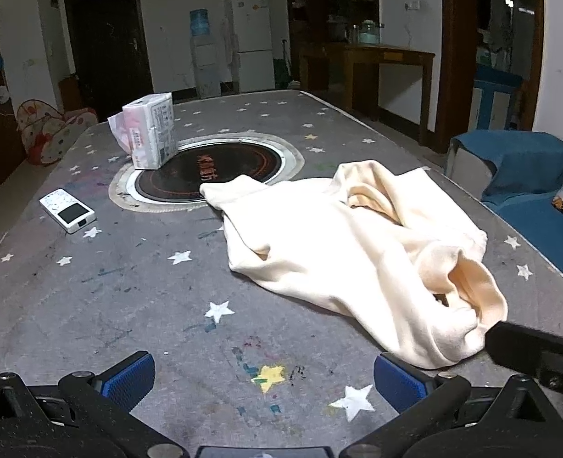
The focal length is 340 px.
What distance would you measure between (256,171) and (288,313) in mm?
297

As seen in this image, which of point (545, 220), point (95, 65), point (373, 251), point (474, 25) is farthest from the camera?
point (95, 65)

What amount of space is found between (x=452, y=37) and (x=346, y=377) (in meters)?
2.554

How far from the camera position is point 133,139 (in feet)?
1.741

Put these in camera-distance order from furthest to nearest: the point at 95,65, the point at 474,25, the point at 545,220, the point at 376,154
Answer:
the point at 95,65
the point at 474,25
the point at 545,220
the point at 376,154

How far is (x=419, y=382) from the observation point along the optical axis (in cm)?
9.9

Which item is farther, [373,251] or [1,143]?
[1,143]

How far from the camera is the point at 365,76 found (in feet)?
9.898

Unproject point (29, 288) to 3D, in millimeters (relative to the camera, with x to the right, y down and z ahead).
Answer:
(-281, 57, 302)

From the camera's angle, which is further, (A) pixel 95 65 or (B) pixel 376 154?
(A) pixel 95 65

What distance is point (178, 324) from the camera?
0.259 metres

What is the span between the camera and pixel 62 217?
405mm

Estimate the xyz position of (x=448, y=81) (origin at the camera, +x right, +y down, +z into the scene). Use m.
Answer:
(1.213, -1.101, 2.110)

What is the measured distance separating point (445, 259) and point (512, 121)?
11.616ft

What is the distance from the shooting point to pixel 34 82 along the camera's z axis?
2929 mm

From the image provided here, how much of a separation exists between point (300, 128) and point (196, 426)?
1.996ft

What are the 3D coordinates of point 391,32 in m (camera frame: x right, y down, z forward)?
(0.943, -1.703, 2.464)

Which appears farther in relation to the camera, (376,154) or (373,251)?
(376,154)

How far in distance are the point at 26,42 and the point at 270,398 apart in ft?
14.589

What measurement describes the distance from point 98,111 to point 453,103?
13.866 feet

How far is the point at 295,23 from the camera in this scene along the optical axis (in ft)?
13.781

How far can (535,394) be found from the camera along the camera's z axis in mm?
68

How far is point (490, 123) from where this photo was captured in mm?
2700
